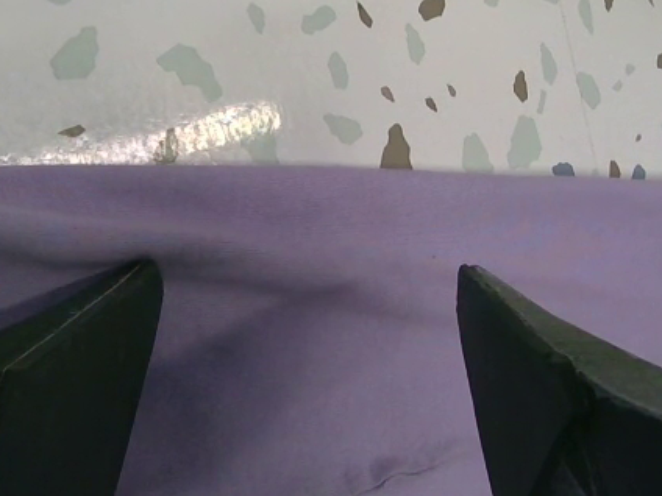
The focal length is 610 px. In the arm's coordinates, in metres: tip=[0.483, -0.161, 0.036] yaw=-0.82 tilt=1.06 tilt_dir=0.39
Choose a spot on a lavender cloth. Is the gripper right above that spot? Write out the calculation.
Lavender cloth: pixel (306, 417)
Going straight down, the gripper lands at: (270, 274)
Error right in the image: about 0.013 m
Error up in the image: about -0.040 m
Image right, in the arm's axes = (cos(yaw), sin(yaw)) = (cos(-0.82), sin(-0.82)) = (0.682, -0.731)
Image up, in the arm's axes = (-sin(yaw), cos(yaw)) = (0.731, 0.682)
Move = error right * image right + error up * image up = 0.013 * (0.682, -0.731) + (-0.040) * (0.731, 0.682) = (-0.020, -0.037) m
Target = tip + move = (0.483, -0.161) + (-0.020, -0.037) = (0.463, -0.198) m
Length of the move = sqrt((-0.020)^2 + (-0.037)^2) = 0.042 m
Lined up (within 0.02 m)? 0.042 >= 0.02, so no
